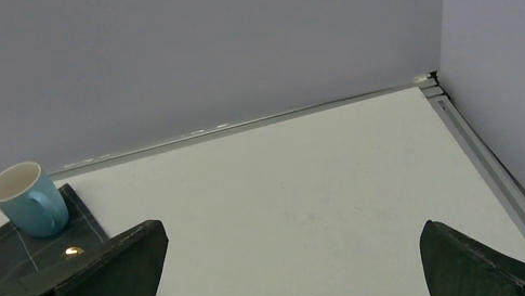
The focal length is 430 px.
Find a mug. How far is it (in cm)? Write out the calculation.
Pixel: (23, 192)
Edge pixels: (3, 171), (61, 229)
Size in pixels = sqrt((61 - 3)**2 + (229 - 171)**2) = 82 px
Physical size ~ 12.1 cm
Distance from the camera = focal length * physical size / size in pixels = 430 * 12.1 / 82 = 63.5 cm
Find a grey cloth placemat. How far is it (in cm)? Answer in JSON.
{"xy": [8, 255], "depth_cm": 65.7}
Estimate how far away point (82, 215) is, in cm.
68.8
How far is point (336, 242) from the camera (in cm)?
55.4
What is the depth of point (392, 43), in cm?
74.1
